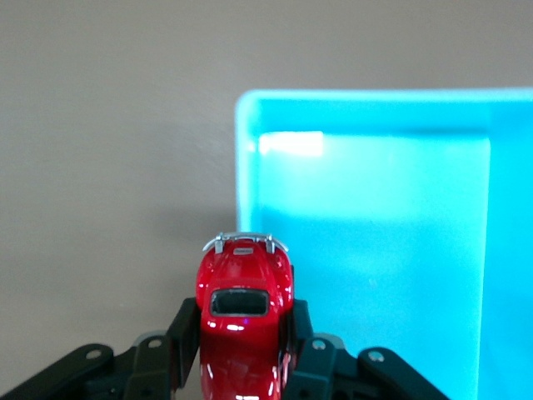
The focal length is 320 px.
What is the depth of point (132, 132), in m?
0.308
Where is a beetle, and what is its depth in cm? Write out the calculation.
Pixel: (243, 320)
Opposite edges: (199, 318), (292, 315)
Span in the image = sqrt((292 - 199)^2 + (318 - 315)^2) = 93 px
Real span: about 3.9 cm
Distance from the camera = focal length * real span / span in the image = 320 * 3.9 / 93 = 13.4 cm
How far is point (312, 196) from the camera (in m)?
0.310
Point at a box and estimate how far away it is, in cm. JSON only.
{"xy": [245, 157], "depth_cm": 21.7}
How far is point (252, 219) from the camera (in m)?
0.296
